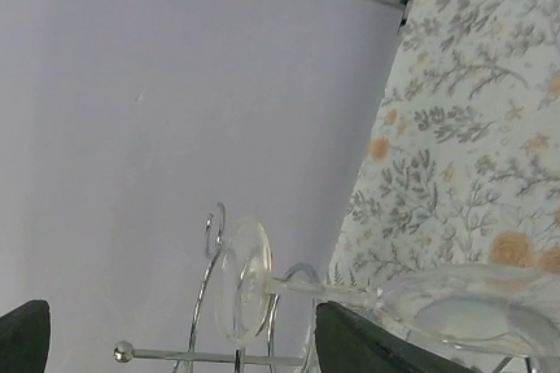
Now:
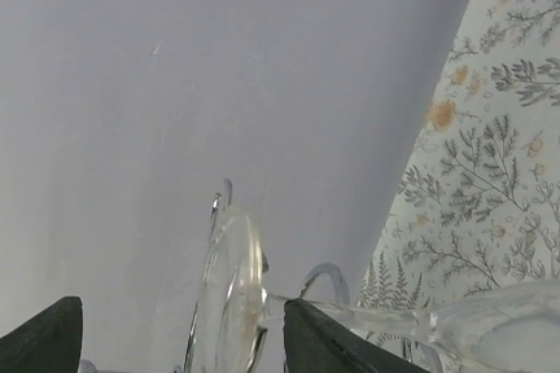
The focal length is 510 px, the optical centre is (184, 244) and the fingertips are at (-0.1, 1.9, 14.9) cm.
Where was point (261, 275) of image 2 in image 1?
[270, 265]
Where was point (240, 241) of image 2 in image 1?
[252, 241]
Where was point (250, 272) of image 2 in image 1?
[263, 262]
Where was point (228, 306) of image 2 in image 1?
[241, 286]
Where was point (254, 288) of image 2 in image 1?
[266, 273]
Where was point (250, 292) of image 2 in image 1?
[264, 276]
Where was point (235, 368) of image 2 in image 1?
[254, 327]
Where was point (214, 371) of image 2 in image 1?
[234, 331]
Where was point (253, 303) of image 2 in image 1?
[266, 284]
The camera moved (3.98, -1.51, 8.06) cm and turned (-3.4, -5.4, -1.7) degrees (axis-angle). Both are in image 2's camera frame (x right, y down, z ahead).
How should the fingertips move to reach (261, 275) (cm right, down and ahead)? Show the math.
Same point in image 1: (270, 265)
Lens distortion: small
Corrected for the turn = (270, 265) rotated by (3.4, 5.4, 1.7) degrees = (320, 238)
Shift in x = 320 - 261 = 59 px
Pixels from centre = 320 - 184 = 136 px
Depth = (focal length * move right - pixels from centre * move ahead) / shift = (510 * 3.98 - 136 * 8.06) / 59 = (2029.8 - 1096.16) / 59 = 933.64 / 59 = 15.8 cm
Right of the camera = (x - centre x) * depth / focal length = (261 - 184) * 15.8 / 510 = 2.4 cm
Down from the camera = (y - centre y) * depth / focal length = (275 - 244) * 15.8 / 510 = 1.0 cm
Offset = (right, down, depth) - fingertips = (2.4, 1.0, 15.8) - (-0.1, 1.9, 14.9) = (2.5, -0.9, 0.9) cm
Is that point where the fingertips would close? maybe
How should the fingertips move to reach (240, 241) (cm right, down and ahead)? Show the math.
Same point in image 1: (252, 241)
Lens distortion: small
Corrected for the turn = (252, 241) rotated by (3.4, 5.4, 1.7) degrees = (302, 213)
Shift in x = 302 - 240 = 62 px
Pixels from centre = 302 - 184 = 118 px
Depth = (focal length * move right - pixels from centre * move ahead) / shift = (510 * 3.98 - 118 * 8.06) / 62 = (2029.8 - 951.08) / 62 = 1078.72 / 62 = 17.4 cm
Right of the camera = (x - centre x) * depth / focal length = (240 - 184) * 17.4 / 510 = 1.9 cm
Down from the camera = (y - centre y) * depth / focal length = (241 - 244) * 17.4 / 510 = -0.1 cm
Offset = (right, down, depth) - fingertips = (1.9, -0.1, 17.4) - (-0.1, 1.9, 14.9) = (2.0, -2.0, 2.5) cm
Is that point where the fingertips would close? no
